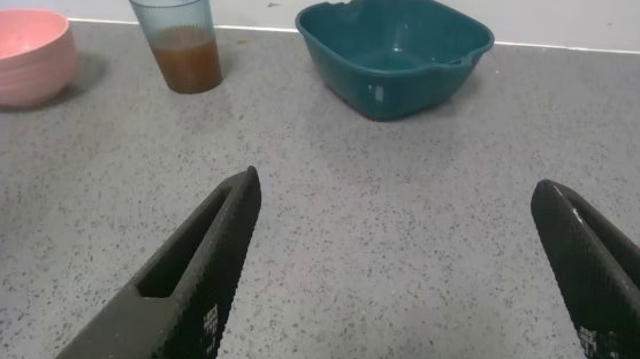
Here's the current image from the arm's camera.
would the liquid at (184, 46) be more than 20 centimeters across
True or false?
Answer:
False.
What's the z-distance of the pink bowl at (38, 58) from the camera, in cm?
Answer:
It's roughly 40.0 centimeters from the lens.
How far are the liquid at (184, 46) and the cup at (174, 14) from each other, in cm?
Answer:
Somewhere around 3.4 centimeters.
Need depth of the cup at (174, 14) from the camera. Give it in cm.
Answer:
Roughly 41.5 centimeters from the viewpoint.
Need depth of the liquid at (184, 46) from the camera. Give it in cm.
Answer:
Around 43.2 centimeters.
